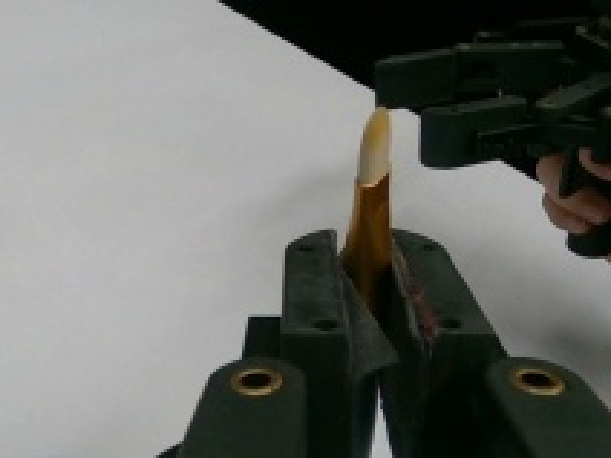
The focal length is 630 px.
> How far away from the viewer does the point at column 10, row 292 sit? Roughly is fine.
26 cm
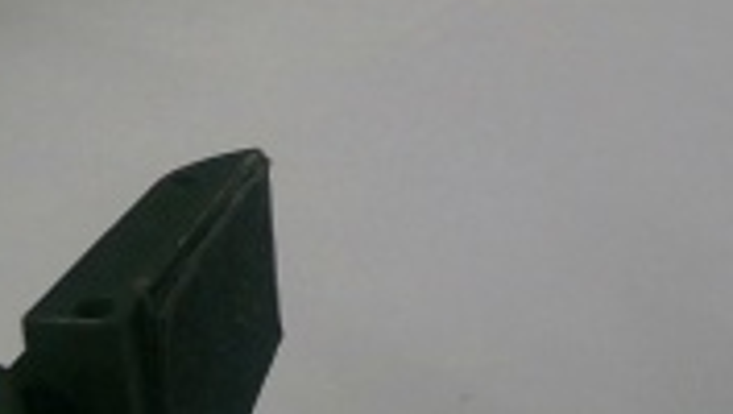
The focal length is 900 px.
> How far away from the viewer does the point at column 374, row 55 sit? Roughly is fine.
27 cm
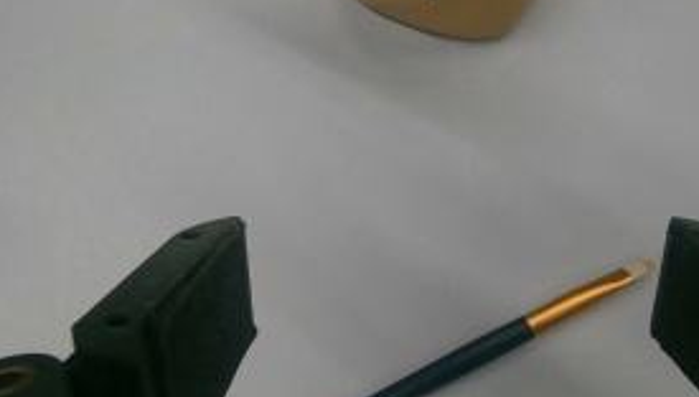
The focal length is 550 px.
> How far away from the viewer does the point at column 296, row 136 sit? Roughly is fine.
20 cm
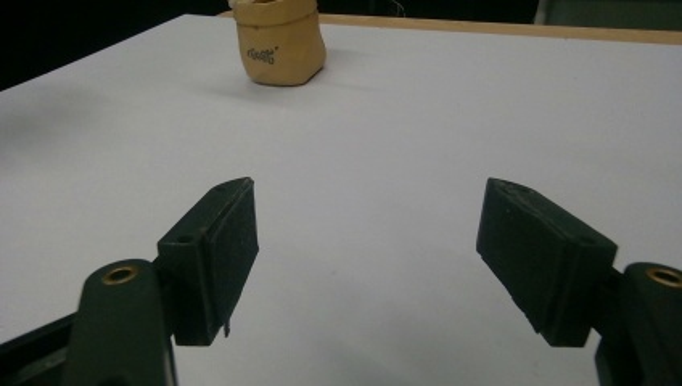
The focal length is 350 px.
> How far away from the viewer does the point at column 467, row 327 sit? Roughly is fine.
14 cm
